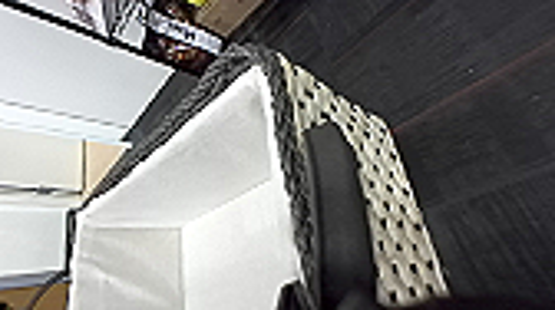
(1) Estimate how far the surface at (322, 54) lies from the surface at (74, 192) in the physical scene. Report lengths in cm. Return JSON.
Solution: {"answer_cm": 319.8}
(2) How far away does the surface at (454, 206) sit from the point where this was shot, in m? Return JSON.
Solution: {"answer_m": 0.708}
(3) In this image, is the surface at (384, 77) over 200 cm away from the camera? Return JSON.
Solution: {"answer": false}
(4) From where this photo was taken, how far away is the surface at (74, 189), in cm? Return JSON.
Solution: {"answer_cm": 311.8}
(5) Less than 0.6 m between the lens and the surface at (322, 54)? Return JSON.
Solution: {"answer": false}
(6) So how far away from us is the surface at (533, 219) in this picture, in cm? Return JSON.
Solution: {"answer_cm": 60.4}
